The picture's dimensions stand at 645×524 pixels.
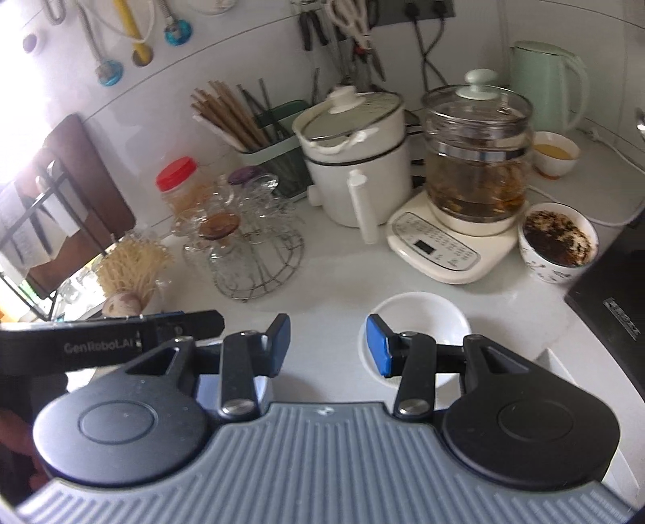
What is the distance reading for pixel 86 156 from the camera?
1.425ft

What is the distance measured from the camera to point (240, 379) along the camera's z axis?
0.065m

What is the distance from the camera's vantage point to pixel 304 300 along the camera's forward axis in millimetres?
423

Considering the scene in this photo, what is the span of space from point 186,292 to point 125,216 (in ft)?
0.726

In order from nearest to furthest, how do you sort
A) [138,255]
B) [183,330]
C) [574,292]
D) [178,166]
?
1. [183,330]
2. [574,292]
3. [138,255]
4. [178,166]

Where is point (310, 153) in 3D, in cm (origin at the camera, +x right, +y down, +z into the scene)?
(-2.4, -13.7, 42.4)

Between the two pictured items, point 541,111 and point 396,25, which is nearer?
point 541,111

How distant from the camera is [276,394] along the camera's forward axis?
0.329m

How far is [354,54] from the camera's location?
46.0cm

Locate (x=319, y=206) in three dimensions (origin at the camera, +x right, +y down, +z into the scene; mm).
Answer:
(-14, -77, 570)

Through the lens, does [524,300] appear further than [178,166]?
No

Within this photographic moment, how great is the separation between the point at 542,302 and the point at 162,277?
2.198ft

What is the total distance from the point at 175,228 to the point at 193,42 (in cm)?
36.4

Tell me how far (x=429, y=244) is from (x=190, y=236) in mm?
341

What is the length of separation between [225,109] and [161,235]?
14.03 inches

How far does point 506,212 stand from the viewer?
1.095 feet

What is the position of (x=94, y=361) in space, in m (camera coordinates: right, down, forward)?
(-0.109, 0.054, 0.101)

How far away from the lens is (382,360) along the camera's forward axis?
0.093 meters

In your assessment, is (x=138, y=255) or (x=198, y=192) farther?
(x=198, y=192)

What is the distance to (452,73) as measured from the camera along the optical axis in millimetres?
639

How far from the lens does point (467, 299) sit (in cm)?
35.0

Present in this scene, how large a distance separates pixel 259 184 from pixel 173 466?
42.6 centimetres

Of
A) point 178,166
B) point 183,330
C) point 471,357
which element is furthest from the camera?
point 178,166
